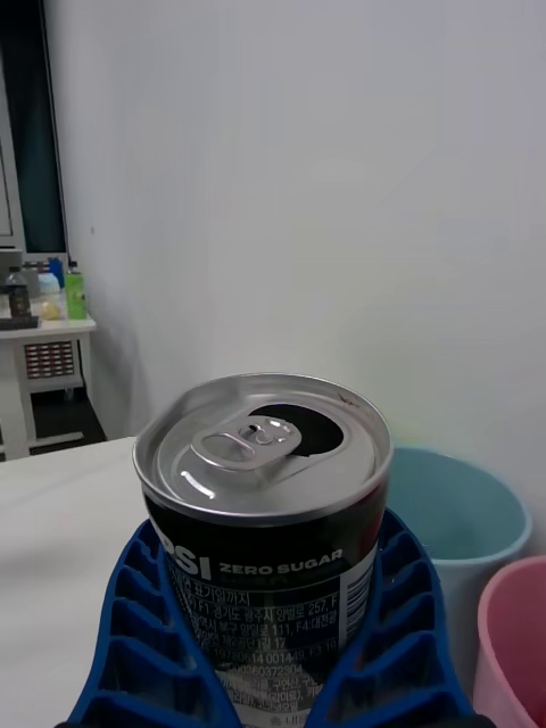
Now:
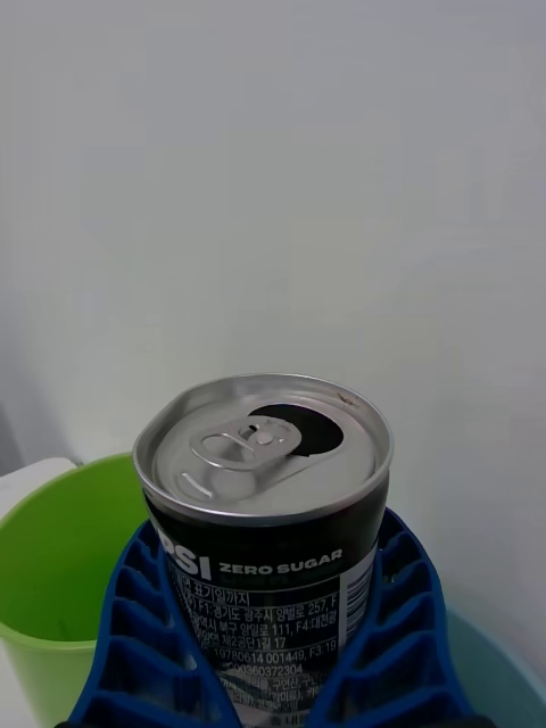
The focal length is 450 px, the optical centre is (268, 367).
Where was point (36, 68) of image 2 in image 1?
[264, 160]
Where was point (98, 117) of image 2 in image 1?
[303, 193]
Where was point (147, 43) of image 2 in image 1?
[346, 160]
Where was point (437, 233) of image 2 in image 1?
[489, 268]
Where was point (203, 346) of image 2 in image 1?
[349, 331]
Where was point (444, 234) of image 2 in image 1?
[492, 269]
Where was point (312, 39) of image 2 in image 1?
[438, 175]
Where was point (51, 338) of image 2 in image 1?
[224, 331]
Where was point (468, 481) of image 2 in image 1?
[497, 400]
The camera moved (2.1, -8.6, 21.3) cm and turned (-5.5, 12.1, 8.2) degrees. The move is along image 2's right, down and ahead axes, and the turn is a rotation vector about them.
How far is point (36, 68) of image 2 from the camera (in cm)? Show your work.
Same point in image 1: (264, 160)
Lens distortion: too large to triangulate
Depth ≈ 40.1 cm
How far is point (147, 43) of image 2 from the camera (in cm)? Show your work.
Same point in image 1: (346, 160)
Lens distortion: too large to triangulate
Depth ≈ 27.2 cm
